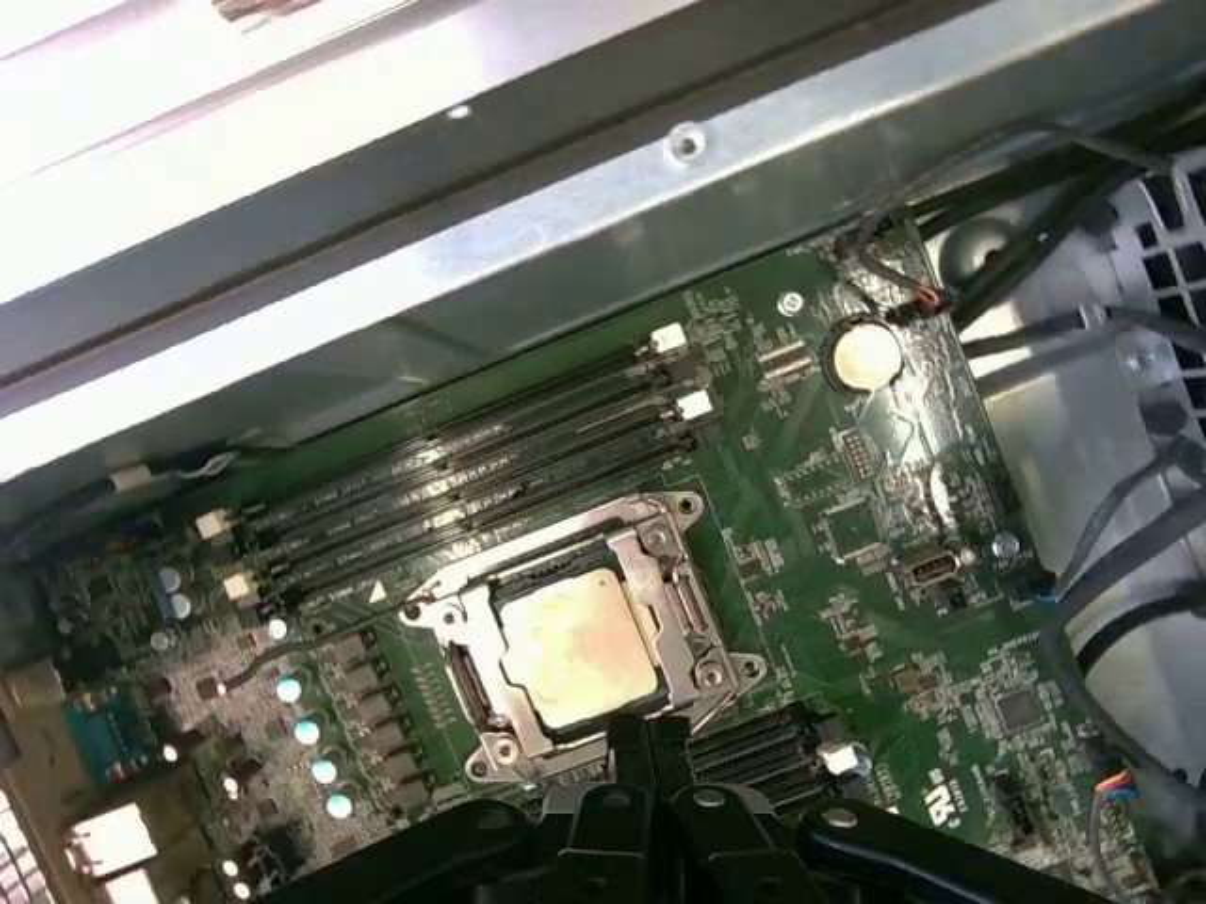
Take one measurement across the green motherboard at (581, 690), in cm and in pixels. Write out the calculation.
Physical size ~ 28.4 cm
Endpoints: (198, 821), (1027, 539)
Size in the image = sqrt((1027 - 198)**2 + (821 - 539)**2) = 876 px
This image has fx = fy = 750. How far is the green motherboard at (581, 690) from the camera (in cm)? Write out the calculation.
Distance from the camera = focal length * physical size / size in the image = 750 * 28.4 / 876 = 24.3 cm
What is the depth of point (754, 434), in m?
0.232
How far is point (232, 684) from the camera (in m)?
0.244
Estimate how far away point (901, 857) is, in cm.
9.9
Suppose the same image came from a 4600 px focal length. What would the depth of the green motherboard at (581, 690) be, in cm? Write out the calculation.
Distance from the camera = focal length * physical size / size in the image = 4600 * 28.4 / 876 = 149.1 cm
